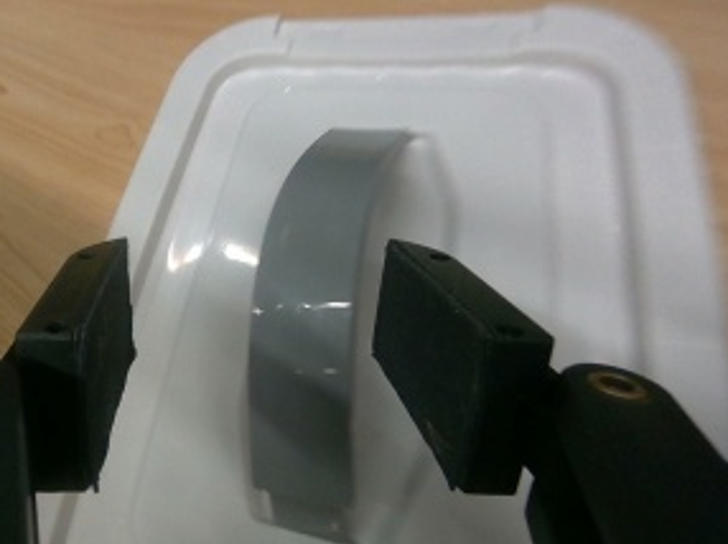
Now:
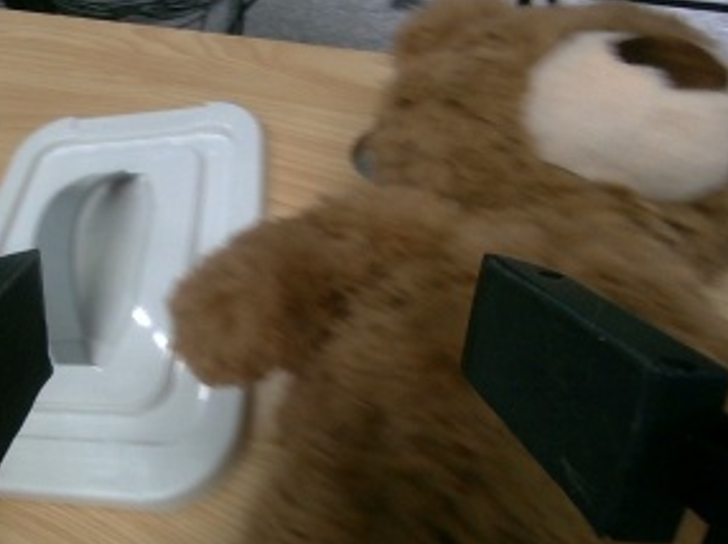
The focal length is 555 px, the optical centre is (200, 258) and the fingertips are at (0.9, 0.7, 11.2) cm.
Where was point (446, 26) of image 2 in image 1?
out of view
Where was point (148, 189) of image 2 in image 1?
[432, 166]
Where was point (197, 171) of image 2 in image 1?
[538, 144]
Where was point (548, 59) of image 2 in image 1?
out of view
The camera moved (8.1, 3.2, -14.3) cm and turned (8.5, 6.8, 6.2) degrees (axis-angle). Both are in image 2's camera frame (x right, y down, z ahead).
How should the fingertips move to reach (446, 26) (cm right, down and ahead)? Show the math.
Match in image 1: out of view, so can't triangulate
Depth ≈ 22.1 cm
Right of the camera = (x - centre x) × depth / focal length = (446 - 200) × 22.1 / 555 = 9.8 cm
Down from the camera = (y - centre y) × depth / focal length = (26 - 258) × 22.1 / 555 = -9.2 cm
From the fingertips = (right, down, depth) - fingertips = (9.8, -9.2, 22.1) - (0.9, 0.7, 11.2) = (8.9, -9.9, 10.9) cm
Between the fingers? no
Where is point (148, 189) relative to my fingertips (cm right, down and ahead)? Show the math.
Match in image 1: (432, 166)
Lens distortion: small
With the camera's turn undone = (432, 166) rotated by (-8.5, -6.8, -6.2) degrees = (349, 231)
Parallax in x = 349 - 148 = 201 px
Pixels from centre = 349 - 200 = 149 px
Depth = (focal length × move right - pixels from centre × move ahead) / parallax = (555 × 8.1 - 149 × (-14.3)) / 201 = (4495.5 - (-2130.7)) / 201 = 6626.2 / 201 = 33.0 cm
Right of the camera = (x - centre x) × depth / focal length = (148 - 200) × 33.0 / 555 = -3.1 cm
Down from the camera = (y - centre y) × depth / focal length = (189 - 258) × 33.0 / 555 = -4.1 cm
From the fingertips = (right, down, depth) - fingertips = (-3.1, -4.1, 33.0) - (0.9, 0.7, 11.2) = (-4.0, -4.8, 21.8) cm
Between the fingers? no
